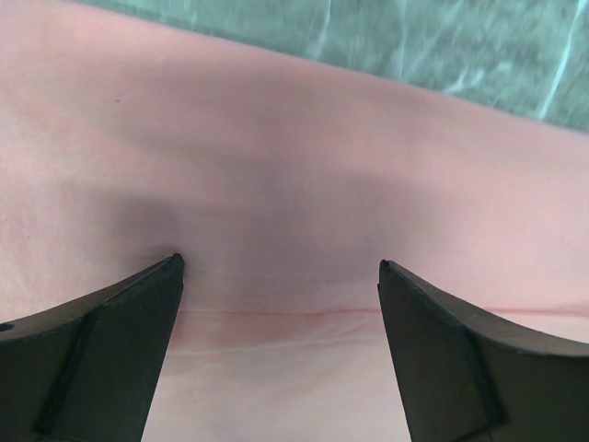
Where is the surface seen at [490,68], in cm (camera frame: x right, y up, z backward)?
(9.0, 7.0, -16.2)

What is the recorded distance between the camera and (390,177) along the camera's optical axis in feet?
0.547

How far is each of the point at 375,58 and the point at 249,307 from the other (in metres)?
0.122

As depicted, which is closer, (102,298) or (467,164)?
(102,298)

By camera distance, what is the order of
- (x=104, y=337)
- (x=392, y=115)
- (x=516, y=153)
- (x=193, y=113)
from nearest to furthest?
1. (x=104, y=337)
2. (x=193, y=113)
3. (x=392, y=115)
4. (x=516, y=153)

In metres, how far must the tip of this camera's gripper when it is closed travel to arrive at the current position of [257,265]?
0.017

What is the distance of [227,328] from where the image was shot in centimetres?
17.0

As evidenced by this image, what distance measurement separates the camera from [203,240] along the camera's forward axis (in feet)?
0.501

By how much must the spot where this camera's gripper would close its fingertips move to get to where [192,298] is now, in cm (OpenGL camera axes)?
(-3.9, -1.6, -1.1)

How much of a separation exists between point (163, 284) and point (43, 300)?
0.055m

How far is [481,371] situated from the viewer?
0.220 ft

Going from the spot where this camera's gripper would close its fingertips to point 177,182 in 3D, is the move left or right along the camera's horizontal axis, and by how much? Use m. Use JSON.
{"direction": "left", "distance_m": 0.040}

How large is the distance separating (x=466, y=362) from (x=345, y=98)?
11.1 cm

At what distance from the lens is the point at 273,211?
0.157 metres

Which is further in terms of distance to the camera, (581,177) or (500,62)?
(581,177)

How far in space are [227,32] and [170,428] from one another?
0.605 ft

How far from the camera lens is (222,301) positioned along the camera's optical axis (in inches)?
6.48

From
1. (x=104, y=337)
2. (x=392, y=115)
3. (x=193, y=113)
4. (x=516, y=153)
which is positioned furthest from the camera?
(x=516, y=153)

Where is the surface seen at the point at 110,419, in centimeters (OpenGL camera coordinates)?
(-4.8, -5.2, -9.4)

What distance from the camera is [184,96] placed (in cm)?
13.2

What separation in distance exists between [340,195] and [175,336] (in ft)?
0.325

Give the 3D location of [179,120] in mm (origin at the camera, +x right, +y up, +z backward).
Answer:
(-43, 39, -134)

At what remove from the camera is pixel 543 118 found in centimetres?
17.9

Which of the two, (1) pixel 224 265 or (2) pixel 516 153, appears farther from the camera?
(2) pixel 516 153

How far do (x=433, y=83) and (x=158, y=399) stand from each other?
7.64 inches

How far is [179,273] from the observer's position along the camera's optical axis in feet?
0.483

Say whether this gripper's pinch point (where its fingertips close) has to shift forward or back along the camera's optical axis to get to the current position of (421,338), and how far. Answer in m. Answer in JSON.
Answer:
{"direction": "back", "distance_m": 0.051}
